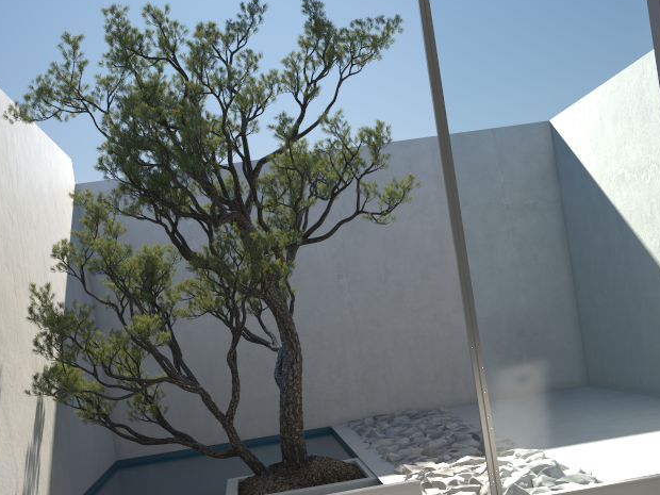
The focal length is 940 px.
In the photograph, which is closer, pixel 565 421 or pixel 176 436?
pixel 565 421

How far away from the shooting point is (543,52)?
3.75 meters

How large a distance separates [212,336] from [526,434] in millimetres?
6035

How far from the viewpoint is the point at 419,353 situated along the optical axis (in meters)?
9.50

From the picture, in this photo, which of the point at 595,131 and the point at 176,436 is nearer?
the point at 595,131

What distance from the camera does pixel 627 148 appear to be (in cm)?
375

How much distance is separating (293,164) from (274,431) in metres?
4.49

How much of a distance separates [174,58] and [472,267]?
2.81m

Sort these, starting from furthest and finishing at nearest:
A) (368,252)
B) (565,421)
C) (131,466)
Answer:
(368,252)
(131,466)
(565,421)

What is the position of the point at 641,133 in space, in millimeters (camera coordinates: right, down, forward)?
(1226, -445, 3762)

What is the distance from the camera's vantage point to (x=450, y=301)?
31.4 feet

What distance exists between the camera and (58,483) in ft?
21.0

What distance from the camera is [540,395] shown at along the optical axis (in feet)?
11.9

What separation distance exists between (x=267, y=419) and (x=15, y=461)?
4.12m

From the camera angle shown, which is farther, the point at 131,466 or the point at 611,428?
the point at 131,466

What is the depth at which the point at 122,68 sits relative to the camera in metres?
5.94

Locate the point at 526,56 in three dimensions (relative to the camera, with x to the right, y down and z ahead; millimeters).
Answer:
(765, -738, 3747)

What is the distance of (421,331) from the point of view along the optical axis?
953cm

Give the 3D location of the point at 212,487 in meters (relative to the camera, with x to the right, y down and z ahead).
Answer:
(-0.88, 1.80, 6.95)

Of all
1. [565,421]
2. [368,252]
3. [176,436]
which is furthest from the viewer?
[368,252]

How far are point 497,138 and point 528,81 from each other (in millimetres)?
258

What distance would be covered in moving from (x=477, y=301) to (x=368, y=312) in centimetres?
588

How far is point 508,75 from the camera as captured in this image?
3.73 meters
